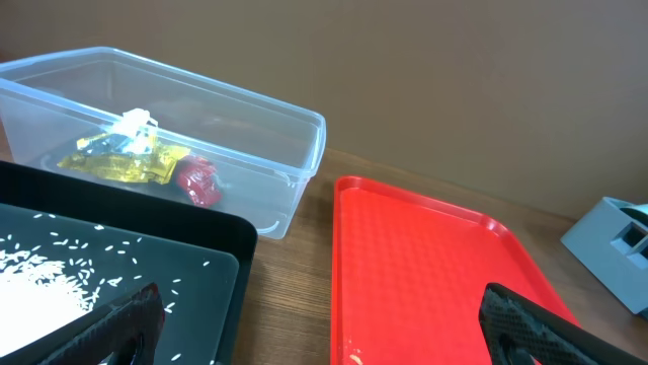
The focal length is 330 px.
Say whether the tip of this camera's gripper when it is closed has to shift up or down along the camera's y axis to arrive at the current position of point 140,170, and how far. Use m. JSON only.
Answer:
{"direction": "up", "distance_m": 0.046}

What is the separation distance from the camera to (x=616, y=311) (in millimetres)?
455

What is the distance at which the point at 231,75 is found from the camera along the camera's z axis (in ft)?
1.831

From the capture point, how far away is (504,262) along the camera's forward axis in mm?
469

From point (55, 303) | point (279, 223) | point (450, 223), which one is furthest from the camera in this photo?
point (450, 223)

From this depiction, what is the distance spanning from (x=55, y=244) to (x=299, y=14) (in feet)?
1.427

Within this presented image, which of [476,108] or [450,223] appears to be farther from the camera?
[476,108]

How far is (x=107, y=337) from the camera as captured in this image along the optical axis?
72 mm

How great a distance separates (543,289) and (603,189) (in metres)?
0.401

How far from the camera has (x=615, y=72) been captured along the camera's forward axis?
548mm

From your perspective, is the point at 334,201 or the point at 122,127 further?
the point at 334,201

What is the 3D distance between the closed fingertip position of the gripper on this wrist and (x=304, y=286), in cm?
24.0

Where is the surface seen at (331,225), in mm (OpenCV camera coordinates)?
(9, 54, 423)

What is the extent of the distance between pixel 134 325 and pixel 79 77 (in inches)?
16.86

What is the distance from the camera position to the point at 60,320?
0.225 m

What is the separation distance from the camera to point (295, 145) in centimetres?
47.3

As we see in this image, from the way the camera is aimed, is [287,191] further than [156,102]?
No

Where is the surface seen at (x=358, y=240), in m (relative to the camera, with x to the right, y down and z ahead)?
(0.042, 0.071, 0.409)

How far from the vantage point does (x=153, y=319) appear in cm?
9.0

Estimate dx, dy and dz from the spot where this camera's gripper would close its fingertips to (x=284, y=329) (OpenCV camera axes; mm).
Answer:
(-34, 90, 183)

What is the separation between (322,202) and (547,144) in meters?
0.466

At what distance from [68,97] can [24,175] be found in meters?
0.144

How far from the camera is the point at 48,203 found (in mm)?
295

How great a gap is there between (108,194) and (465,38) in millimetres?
536

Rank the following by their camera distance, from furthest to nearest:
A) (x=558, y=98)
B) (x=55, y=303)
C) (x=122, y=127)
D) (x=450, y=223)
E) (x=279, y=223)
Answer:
(x=558, y=98), (x=450, y=223), (x=279, y=223), (x=122, y=127), (x=55, y=303)

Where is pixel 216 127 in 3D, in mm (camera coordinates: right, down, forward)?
(-155, -80, 469)

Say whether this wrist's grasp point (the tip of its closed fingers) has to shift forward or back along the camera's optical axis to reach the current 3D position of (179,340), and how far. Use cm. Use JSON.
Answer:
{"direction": "forward", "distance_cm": 14.6}
